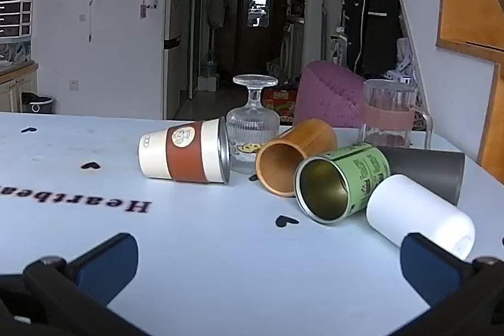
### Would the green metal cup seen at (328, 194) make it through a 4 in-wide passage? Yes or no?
Yes.

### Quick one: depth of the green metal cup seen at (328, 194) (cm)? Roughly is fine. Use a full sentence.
The green metal cup seen at (328, 194) has a depth from the camera of 43 cm.

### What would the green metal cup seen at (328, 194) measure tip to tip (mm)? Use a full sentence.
The longest visible dimension of the green metal cup seen at (328, 194) is 104 mm.

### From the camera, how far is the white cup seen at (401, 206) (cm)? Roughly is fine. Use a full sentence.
Relative to the camera, the white cup seen at (401, 206) sits at a depth of 35 cm.

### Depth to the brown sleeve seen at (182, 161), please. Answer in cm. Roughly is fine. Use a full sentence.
The range from the camera to the brown sleeve seen at (182, 161) is 46 cm.

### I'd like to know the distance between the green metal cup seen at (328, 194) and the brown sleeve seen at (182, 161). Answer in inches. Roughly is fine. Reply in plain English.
Straight-line distance, the green metal cup seen at (328, 194) to the brown sleeve seen at (182, 161): 7 in.

